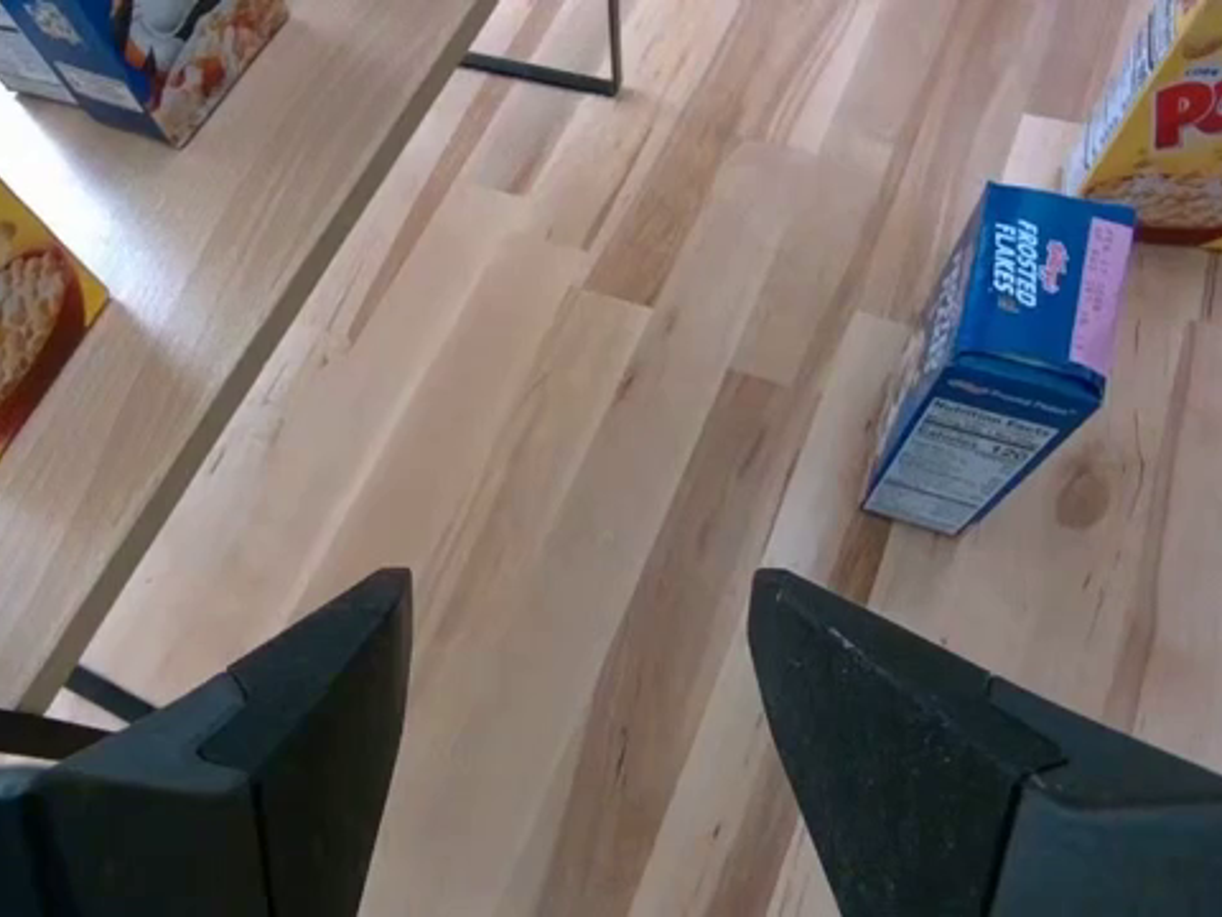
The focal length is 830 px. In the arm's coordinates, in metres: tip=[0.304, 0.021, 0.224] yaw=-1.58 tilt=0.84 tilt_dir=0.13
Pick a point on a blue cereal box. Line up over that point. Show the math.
Blue cereal box: at (1006, 360)
Going straight down, the gripper lands at: (641, 797)
Gap right in the image ≈ 0.114 m
Gap up in the image ≈ 0.101 m
Image right, in the arm's axes = (cos(yaw), sin(yaw)) = (cos(-1.58), sin(-1.58)) = (-0.009, -1.000)
Image up, in the arm's axes = (-sin(yaw), cos(yaw)) = (1.000, -0.009)
Move = gap right × image right + gap up × image up = 0.114 × (-0.009, -1.000) + 0.101 × (1.000, -0.009) = (0.100, -0.115) m
Goal = tip + move = (0.304, 0.021) + (0.100, -0.115) = (0.404, -0.094) m
Distance to move = √(0.100² + (-0.115)²) = 0.152 m
Lined up before the move (within 0.02 m)? 0.152 ≥ 0.02, so no
